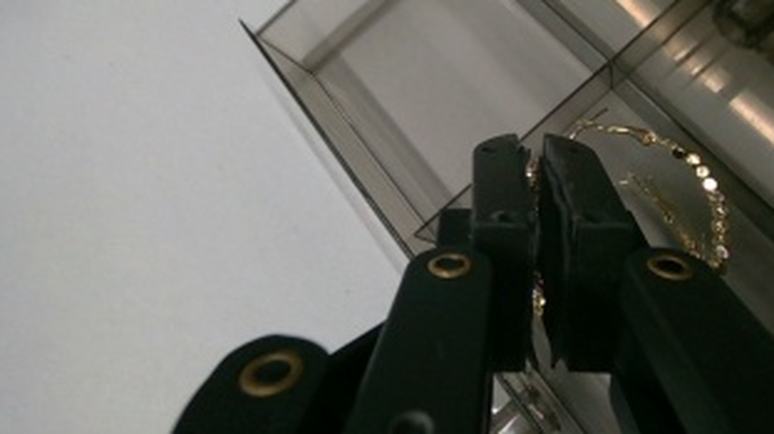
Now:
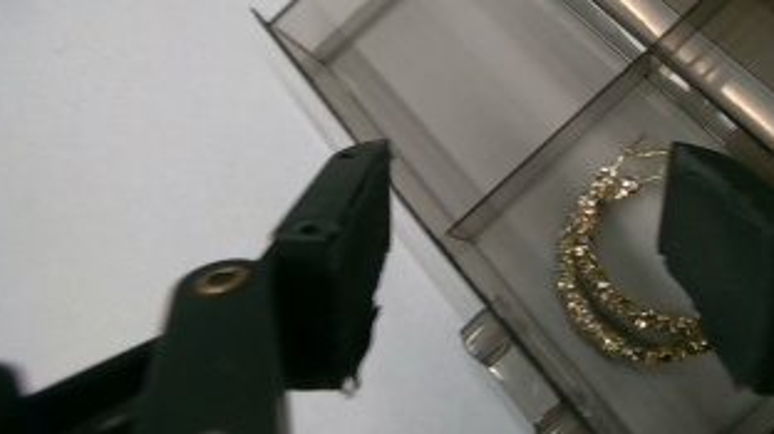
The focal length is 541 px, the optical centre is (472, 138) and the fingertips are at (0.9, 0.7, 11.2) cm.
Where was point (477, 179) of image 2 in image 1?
[449, 184]
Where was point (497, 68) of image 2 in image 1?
[472, 78]
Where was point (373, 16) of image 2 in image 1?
[358, 27]
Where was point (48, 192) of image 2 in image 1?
[52, 190]
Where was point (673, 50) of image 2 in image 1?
[636, 64]
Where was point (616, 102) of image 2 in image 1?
[583, 111]
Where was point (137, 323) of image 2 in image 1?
[130, 317]
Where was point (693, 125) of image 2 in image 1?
[653, 135]
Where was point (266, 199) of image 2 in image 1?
[253, 200]
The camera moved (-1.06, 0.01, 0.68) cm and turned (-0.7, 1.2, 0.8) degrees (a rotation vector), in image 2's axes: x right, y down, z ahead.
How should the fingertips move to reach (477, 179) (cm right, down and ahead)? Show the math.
In image 1: (449, 184)
Lens distortion: small
Corrected for the turn = (449, 184) rotated by (0.7, -1.2, -0.8) degrees = (438, 178)
Parallax in x = 438 - 477 = -39 px
Pixels from centre = 438 - 472 = -34 px
Depth = (focal length * move right - pixels from centre * move ahead) / parallax = (541 * (-1.06) - (-34) * 0.68) / (-39) = (-573.46 - (-23.12)) / (-39) = -550.34 / (-39) = 14.1 cm
Right of the camera = (x - centre x) * depth / focal length = (477 - 472) * 14.1 / 541 = 0.1 cm
Down from the camera = (y - centre y) * depth / focal length = (179 - 138) * 14.1 / 541 = 1.1 cm
Offset = (right, down, depth) - fingertips = (0.1, 1.1, 14.1) - (0.9, 0.7, 11.2) = (-0.8, 0.4, 2.9) cm
Between the fingers? no
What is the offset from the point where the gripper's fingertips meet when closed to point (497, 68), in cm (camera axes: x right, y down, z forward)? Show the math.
In image 1: (472, 78)
Lens distortion: small
Corrected for the turn = (472, 78) rotated by (0.7, -1.2, -0.8) degrees = (460, 71)
Parallax in x = 460 - 497 = -37 px
Pixels from centre = 460 - 472 = -12 px
Depth = (focal length * move right - pixels from centre * move ahead) / parallax = (541 * (-1.06) - (-12) * 0.68) / (-37) = (-573.46 - (-8.16)) / (-37) = -565.3 / (-37) = 15.3 cm
Right of the camera = (x - centre x) * depth / focal length = (497 - 472) * 15.3 / 541 = 0.7 cm
Down from the camera = (y - centre y) * depth / focal length = (68 - 138) * 15.3 / 541 = -2.0 cm
Offset = (right, down, depth) - fingertips = (0.7, -2.0, 15.3) - (0.9, 0.7, 11.2) = (-0.2, -2.7, 4.1) cm
Between the fingers? no
